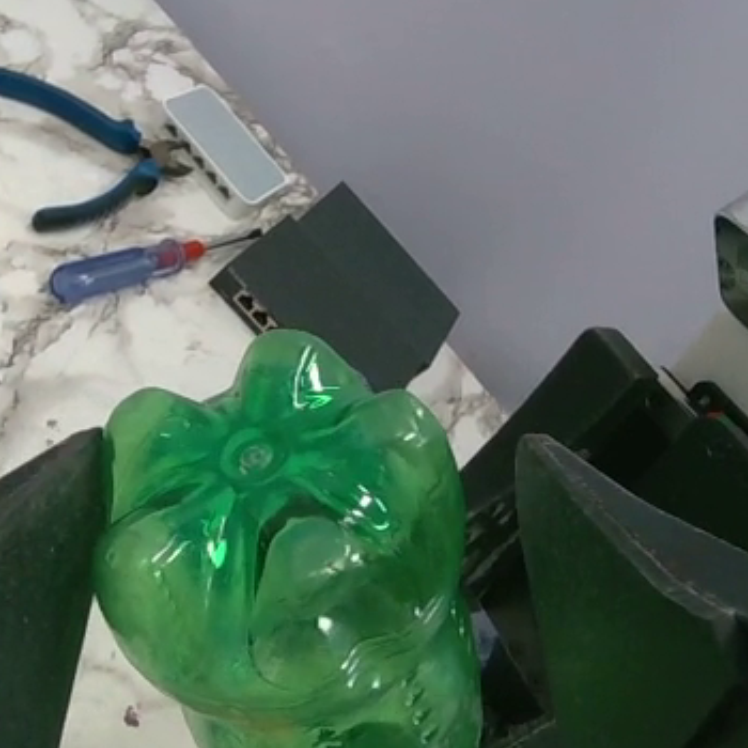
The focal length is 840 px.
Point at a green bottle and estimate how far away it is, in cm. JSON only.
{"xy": [281, 552], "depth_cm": 11.5}
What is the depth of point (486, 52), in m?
0.674
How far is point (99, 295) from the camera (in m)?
0.514
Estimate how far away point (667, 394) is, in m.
0.217
